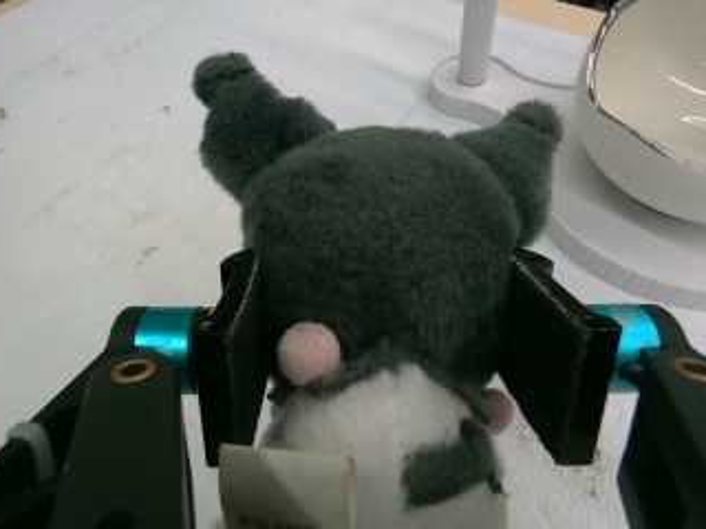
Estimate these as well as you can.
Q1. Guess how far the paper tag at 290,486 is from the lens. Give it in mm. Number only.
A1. 56

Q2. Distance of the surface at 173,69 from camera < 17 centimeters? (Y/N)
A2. N

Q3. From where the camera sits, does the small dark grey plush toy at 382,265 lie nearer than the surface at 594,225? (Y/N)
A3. Y

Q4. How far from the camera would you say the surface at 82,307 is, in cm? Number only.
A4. 26.4

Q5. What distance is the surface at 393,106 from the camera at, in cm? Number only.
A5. 35.0

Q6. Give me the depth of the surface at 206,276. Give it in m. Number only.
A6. 0.271

